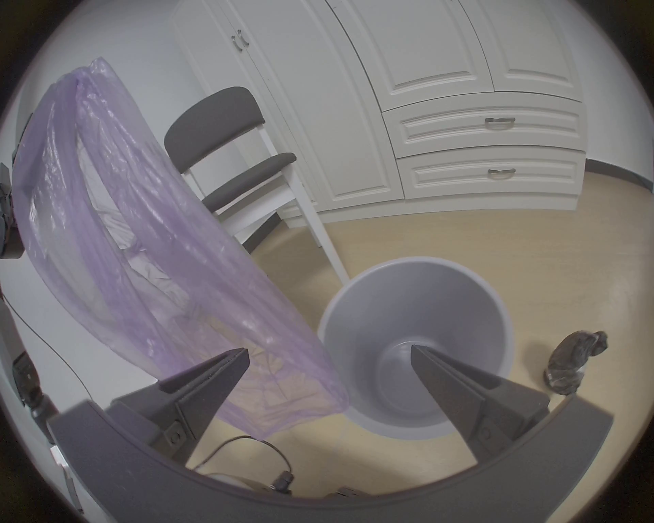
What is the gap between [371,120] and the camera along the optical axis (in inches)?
20.82

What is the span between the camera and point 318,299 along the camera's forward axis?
60.7 cm

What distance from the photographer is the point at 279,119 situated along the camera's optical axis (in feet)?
2.138

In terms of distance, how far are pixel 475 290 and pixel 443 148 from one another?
574mm

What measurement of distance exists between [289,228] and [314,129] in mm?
705

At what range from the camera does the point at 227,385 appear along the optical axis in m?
0.064

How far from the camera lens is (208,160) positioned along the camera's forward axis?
0.909m

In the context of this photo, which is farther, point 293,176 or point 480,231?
point 480,231

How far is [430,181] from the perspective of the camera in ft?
1.969

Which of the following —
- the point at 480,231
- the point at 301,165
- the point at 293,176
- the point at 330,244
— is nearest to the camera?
the point at 293,176

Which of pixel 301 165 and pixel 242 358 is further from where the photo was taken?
pixel 301 165

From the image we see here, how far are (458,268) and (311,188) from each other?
0.824 metres

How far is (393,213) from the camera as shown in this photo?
31.33 inches

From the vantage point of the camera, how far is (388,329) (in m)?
0.335

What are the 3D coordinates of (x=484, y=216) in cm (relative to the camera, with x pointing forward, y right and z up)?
(54.1, 61.9, 18.0)

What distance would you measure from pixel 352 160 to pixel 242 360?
2.580 feet

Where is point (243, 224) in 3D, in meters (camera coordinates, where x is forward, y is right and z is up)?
(0.356, -0.182, 0.081)

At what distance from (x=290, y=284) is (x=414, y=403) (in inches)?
23.66

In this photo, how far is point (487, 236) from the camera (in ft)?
1.555

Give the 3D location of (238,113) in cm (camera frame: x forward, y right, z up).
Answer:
(46.9, -31.8, 53.1)

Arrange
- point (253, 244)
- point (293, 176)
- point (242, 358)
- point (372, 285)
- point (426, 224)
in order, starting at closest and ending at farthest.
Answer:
1. point (242, 358)
2. point (372, 285)
3. point (293, 176)
4. point (426, 224)
5. point (253, 244)

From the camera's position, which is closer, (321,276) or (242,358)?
(242,358)

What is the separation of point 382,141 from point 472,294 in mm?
629
